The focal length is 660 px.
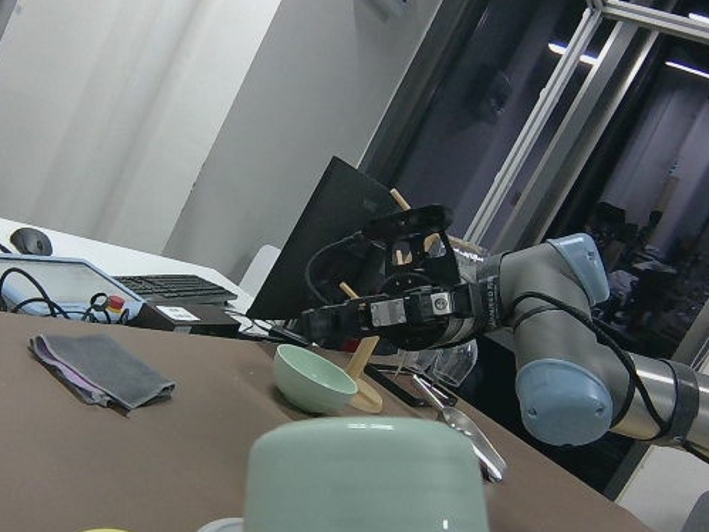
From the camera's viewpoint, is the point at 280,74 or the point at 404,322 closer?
the point at 404,322

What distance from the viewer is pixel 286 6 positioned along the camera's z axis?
8.146 ft

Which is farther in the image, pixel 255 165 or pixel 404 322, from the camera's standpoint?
pixel 255 165

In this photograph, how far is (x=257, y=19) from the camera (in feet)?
8.157

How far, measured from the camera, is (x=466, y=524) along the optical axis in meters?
0.141

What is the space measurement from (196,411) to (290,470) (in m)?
0.646

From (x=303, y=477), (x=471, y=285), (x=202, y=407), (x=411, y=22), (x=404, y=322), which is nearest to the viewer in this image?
(x=303, y=477)

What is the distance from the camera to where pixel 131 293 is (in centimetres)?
125.1

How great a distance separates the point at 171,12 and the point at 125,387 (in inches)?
87.83

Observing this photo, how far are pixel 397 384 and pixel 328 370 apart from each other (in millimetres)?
284

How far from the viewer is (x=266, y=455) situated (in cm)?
15.1

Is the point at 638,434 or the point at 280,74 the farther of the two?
the point at 280,74

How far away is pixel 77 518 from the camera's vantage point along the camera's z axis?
47.7 centimetres

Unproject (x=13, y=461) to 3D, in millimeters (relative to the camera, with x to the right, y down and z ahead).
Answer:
(-268, 154, 500)

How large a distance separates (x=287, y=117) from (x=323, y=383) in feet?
6.422

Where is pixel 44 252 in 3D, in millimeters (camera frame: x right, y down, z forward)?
(-620, -27, 1298)

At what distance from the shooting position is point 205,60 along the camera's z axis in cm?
257.8

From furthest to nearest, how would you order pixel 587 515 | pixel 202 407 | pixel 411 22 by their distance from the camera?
pixel 411 22, pixel 587 515, pixel 202 407

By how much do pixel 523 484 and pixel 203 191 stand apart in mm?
1827

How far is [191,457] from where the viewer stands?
649 millimetres

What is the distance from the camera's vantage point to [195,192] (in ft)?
8.380

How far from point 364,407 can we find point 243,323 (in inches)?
21.18

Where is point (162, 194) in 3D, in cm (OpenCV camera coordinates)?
(-75.4, -28.2, 258.3)
